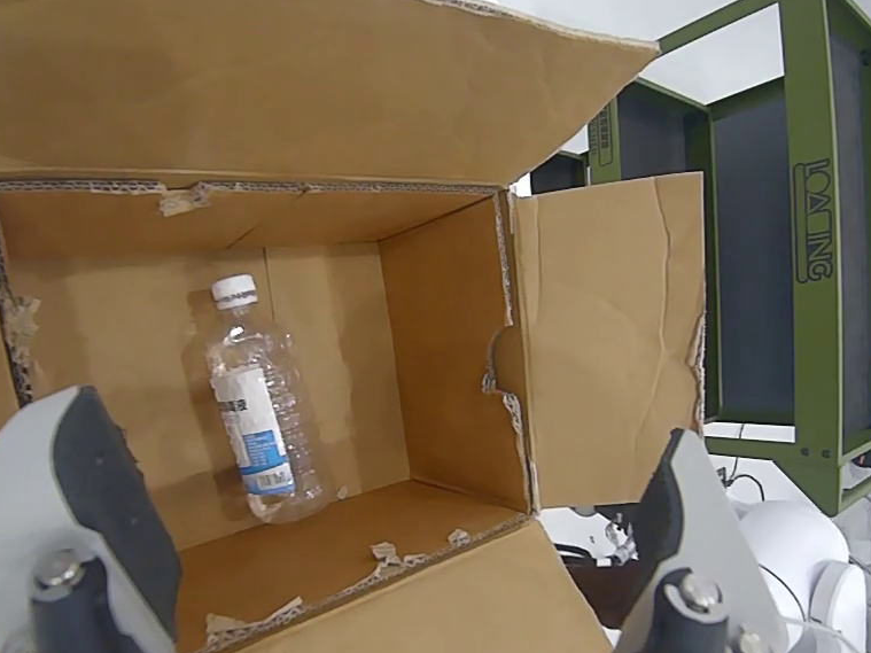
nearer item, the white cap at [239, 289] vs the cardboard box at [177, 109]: the cardboard box
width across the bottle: 6.0 cm
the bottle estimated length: 18.2 cm
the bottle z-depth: 37.8 cm
